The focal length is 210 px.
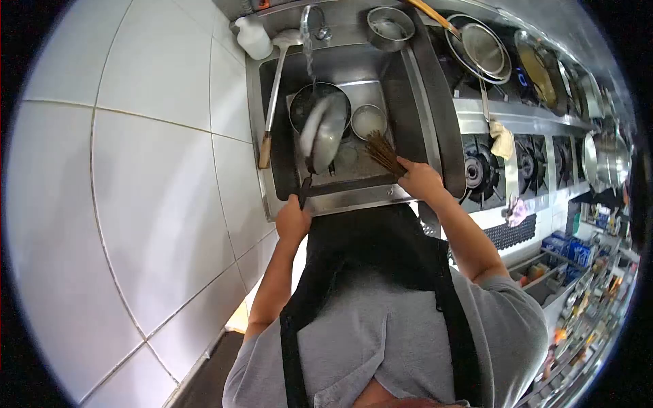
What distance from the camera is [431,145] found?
24.29 inches

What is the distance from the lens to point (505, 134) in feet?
1.911

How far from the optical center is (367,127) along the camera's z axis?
986mm

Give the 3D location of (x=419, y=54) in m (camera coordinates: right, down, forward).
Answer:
(0.321, -0.511, 0.541)

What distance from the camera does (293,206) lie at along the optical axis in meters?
0.564

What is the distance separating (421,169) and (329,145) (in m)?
0.357

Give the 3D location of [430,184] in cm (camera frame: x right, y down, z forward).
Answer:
(25.0, -3.9, 46.1)

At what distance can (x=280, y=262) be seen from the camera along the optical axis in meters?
0.481

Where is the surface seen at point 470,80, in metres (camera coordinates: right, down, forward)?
(0.501, -0.420, 0.508)

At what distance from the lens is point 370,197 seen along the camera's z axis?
25.10 inches

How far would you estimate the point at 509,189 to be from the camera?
63.8 cm

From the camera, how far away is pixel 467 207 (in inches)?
26.40

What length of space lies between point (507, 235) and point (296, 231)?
2.072 metres

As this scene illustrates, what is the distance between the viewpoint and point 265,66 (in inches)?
23.60

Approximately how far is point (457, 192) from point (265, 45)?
76.9 cm
